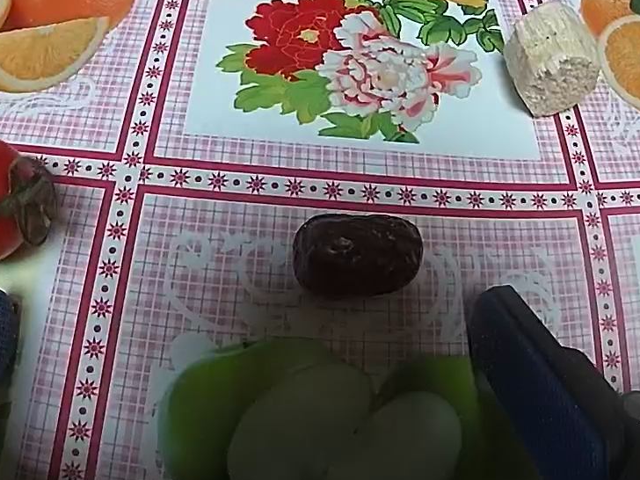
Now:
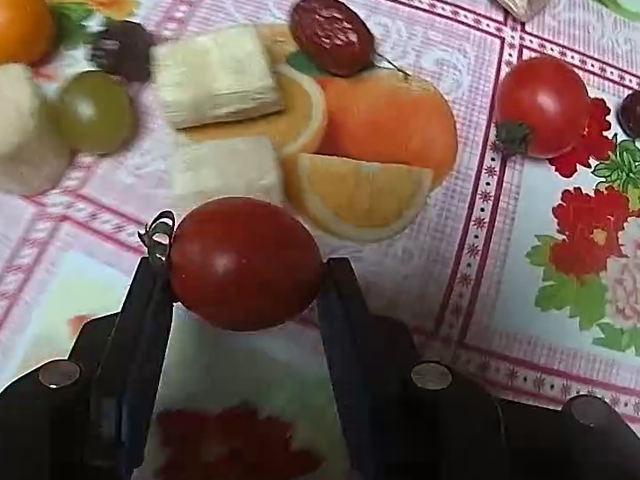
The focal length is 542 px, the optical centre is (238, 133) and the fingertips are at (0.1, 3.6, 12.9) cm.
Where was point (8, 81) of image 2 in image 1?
out of view
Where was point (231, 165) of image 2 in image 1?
out of view
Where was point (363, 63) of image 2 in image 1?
out of view
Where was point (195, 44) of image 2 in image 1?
out of view
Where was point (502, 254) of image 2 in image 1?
[188, 69]
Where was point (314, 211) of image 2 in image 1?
out of view
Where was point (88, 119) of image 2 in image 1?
out of view
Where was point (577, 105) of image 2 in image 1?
out of view
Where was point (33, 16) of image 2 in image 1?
out of view
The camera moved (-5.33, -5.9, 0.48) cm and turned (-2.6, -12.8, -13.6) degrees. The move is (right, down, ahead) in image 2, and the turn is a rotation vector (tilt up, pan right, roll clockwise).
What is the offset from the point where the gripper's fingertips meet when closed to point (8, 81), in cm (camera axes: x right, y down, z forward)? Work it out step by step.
In image 1: out of view, so can't triangulate
Estimated depth ≈ 15.1 cm
Right of the camera ≈ -6.9 cm
Down from the camera ≈ -1.6 cm
Offset = (right, down, depth) - fingertips = (-6.9, -1.6, 15.1) - (0.1, 3.6, 12.9) = (-7.0, -5.2, 2.2) cm
If I closed now, would that point be between the fingertips? no
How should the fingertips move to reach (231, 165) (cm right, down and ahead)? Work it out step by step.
In image 1: out of view, so can't triangulate
Estimated depth ≈ 13.9 cm
Right of the camera = (x - centre x) · depth / focal length = (231 - 238) · 13.9 / 542 = -0.2 cm
Down from the camera = (y - centre y) · depth / focal length = (165 - 133) · 13.9 / 542 = 0.8 cm
Offset = (right, down, depth) - fingertips = (-0.2, 0.8, 13.9) - (0.1, 3.6, 12.9) = (-0.3, -2.8, 1.0) cm
If I closed now, would that point be between the fingertips? no
